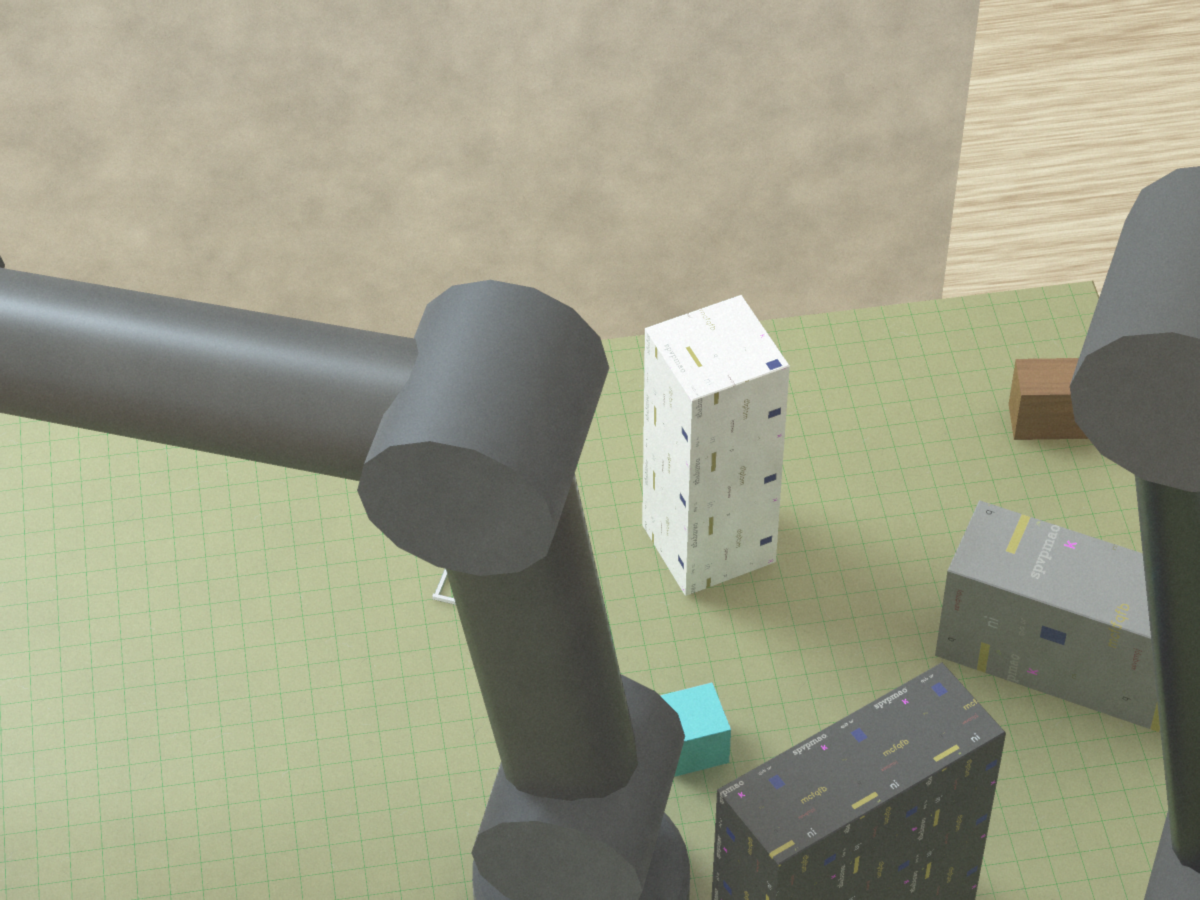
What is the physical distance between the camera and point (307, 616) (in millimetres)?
1884

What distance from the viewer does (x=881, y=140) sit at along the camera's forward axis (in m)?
2.447

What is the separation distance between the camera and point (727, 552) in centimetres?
187.7

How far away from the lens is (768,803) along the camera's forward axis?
5.088 feet

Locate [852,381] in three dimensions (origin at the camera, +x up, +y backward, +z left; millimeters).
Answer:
(48, -2014, -177)

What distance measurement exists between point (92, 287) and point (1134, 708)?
0.727 metres

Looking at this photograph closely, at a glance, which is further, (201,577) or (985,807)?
(201,577)

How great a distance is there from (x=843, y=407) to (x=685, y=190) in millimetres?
505

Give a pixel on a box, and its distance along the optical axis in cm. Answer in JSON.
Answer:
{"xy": [713, 443], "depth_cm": 178.4}

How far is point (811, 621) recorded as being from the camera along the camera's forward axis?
1.880m

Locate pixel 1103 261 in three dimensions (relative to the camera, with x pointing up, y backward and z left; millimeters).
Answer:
(206, -3143, -551)

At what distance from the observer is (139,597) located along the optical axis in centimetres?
189.4

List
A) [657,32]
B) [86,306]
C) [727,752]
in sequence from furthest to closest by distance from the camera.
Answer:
[657,32], [727,752], [86,306]

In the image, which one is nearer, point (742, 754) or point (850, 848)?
point (850, 848)

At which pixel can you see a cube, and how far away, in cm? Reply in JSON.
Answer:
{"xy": [701, 728], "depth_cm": 178.1}

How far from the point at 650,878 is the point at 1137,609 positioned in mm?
344

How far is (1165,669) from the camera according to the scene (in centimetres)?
137.4

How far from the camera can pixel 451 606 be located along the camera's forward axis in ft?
6.196

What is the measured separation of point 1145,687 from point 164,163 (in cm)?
95.9
